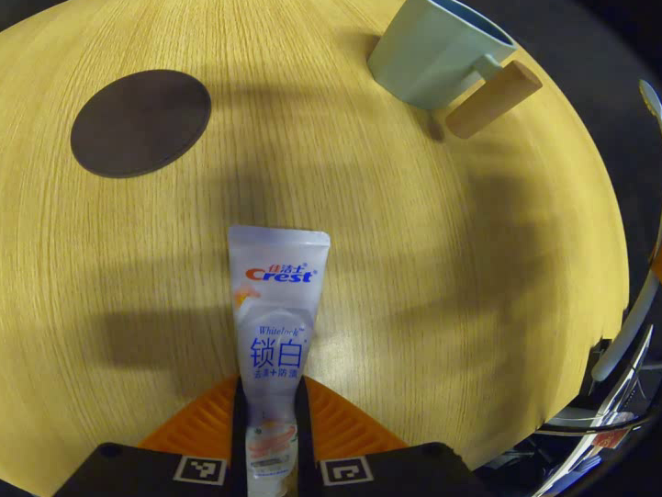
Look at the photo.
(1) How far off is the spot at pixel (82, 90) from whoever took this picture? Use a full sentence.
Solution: The spot at pixel (82, 90) sits 0.143 meters from the camera.
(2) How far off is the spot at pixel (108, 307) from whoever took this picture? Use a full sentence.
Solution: The spot at pixel (108, 307) sits 0.135 meters from the camera.
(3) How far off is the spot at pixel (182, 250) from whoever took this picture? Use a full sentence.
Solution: The spot at pixel (182, 250) sits 0.154 meters from the camera.
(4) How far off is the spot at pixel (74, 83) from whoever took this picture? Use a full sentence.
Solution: The spot at pixel (74, 83) sits 0.142 meters from the camera.
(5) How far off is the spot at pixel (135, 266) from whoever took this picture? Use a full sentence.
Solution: The spot at pixel (135, 266) sits 0.145 meters from the camera.
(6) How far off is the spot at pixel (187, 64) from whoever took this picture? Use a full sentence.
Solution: The spot at pixel (187, 64) sits 0.175 meters from the camera.
